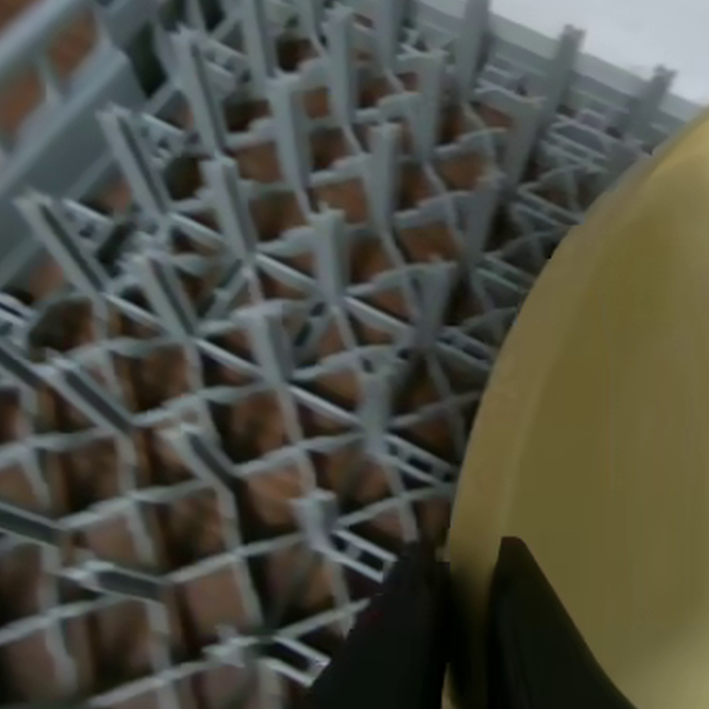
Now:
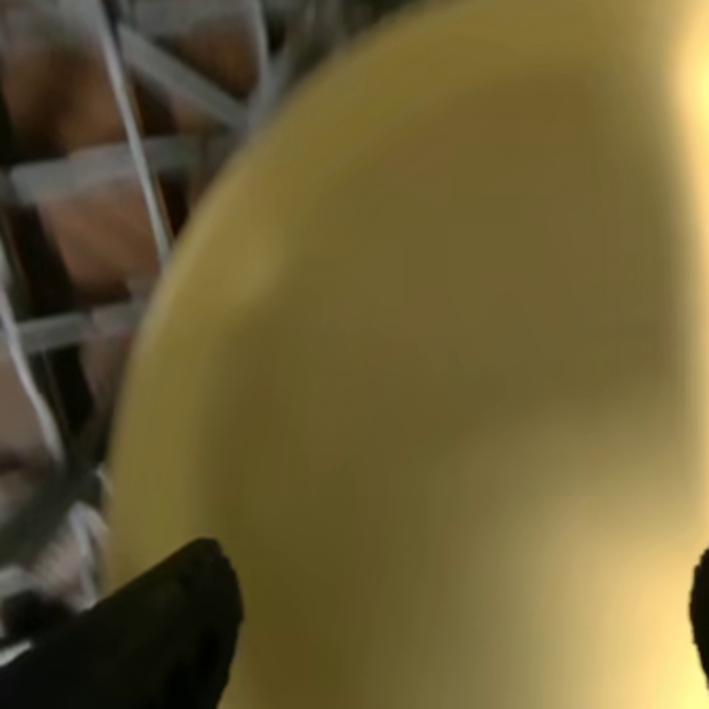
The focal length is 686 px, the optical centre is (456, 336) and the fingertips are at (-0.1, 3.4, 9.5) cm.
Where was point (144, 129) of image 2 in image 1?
[303, 435]
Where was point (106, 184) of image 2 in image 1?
[278, 464]
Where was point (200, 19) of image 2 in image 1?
[324, 372]
